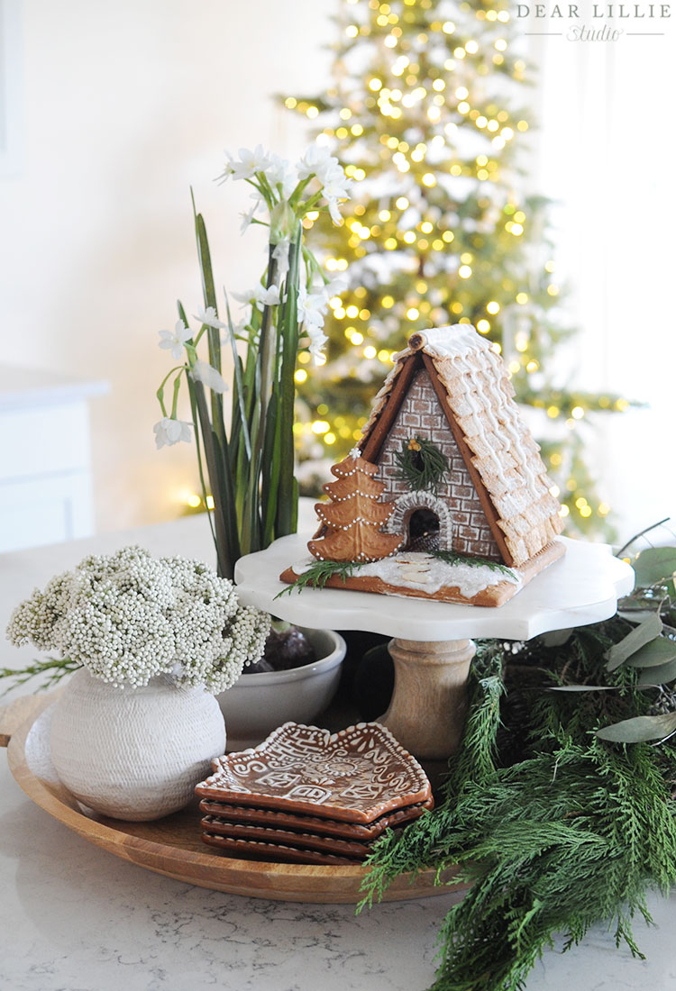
What's the depth to the white textured vase @ 134,745, in cm? Answer in a sentence. -> The camera is separated from the white textured vase @ 134,745 by 112.9 centimetres.
Give me the depth of the white flower bouquet @ 255,354. Report lengths in cm. Answer in a sentence. -> The white flower bouquet @ 255,354 has a depth from the camera of 133.2 centimetres.
Distance of the wooden pedestal stand @ 440,627 from the lens, in cm? Answer in a sentence. -> The camera sees the wooden pedestal stand @ 440,627 at a depth of 113.4 centimetres.
How far away from the viewer does the gingerbread house @ 452,468 sit, in cm? Answer in a sentence. -> Seen from the camera, the gingerbread house @ 452,468 lies at a depth of 125.5 centimetres.
What's the distance from my viewpoint to the gray ceramic bowl @ 282,694, in cm? Answer in a sentence. -> The estimated depth of the gray ceramic bowl @ 282,694 from the camera is 125.4 centimetres.
Estimate depth: the spot at pixel 4,835. Report lengths in cm. Answer in a sentence. -> Measured from the camera, the spot at pixel 4,835 is 117.7 centimetres away.
How far would I have to move to get from the white flower bouquet @ 255,354 to the gingerbread house @ 452,468 in a straight line, in cm? Answer in a sentence. -> Taking depth into account, the white flower bouquet @ 255,354 and the gingerbread house @ 452,468 are 19.9 centimetres apart.
I'm trying to tell which is farther from the camera, the spot at pixel 437,356 or the spot at pixel 475,849. Answer in a sentence. -> Comparing how far the spot at pixel 437,356 and the spot at pixel 475,849 are from the camera, the farther is the spot at pixel 437,356.
